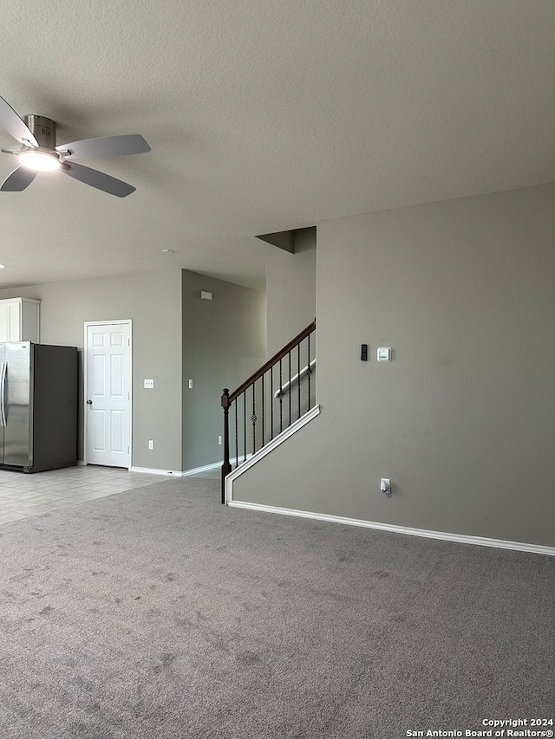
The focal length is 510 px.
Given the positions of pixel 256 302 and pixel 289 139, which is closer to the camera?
pixel 289 139

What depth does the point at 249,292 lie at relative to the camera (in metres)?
8.02

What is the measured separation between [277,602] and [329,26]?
2798 millimetres

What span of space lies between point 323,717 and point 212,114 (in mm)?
2798

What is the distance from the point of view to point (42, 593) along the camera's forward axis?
2965mm

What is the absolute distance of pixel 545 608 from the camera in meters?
2.80

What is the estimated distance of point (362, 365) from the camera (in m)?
4.38

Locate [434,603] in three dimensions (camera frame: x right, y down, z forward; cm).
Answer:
(87, 130, 286)

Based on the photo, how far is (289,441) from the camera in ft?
15.2

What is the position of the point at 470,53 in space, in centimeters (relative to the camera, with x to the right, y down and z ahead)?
(83, -136, 221)

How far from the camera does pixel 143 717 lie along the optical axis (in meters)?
1.88

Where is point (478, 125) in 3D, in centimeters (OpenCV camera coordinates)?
(110, -134, 282)

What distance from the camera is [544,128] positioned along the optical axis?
9.39 ft

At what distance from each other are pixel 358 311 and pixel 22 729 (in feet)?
11.5

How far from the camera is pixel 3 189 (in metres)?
3.01

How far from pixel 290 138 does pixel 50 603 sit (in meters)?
2.95

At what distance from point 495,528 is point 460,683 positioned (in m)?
1.93

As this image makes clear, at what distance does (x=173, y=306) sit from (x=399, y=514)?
3.94 metres

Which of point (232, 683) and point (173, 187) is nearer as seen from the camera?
point (232, 683)

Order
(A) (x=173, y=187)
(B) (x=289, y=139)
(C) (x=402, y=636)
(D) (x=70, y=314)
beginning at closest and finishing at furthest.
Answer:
(C) (x=402, y=636) → (B) (x=289, y=139) → (A) (x=173, y=187) → (D) (x=70, y=314)

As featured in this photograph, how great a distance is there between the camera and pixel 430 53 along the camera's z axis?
2.21 metres

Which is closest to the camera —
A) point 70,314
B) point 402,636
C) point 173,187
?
point 402,636
